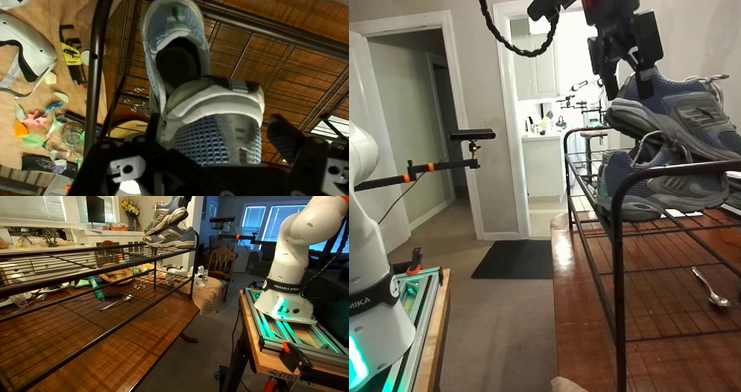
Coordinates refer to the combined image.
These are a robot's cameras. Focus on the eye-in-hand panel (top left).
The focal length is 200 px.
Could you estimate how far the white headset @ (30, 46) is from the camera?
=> approx. 0.526 metres
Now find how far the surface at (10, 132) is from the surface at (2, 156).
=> approx. 0.174 metres
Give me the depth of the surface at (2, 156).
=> approx. 0.863 metres
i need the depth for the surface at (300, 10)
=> approx. 0.592 metres
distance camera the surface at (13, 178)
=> approx. 1.527 metres
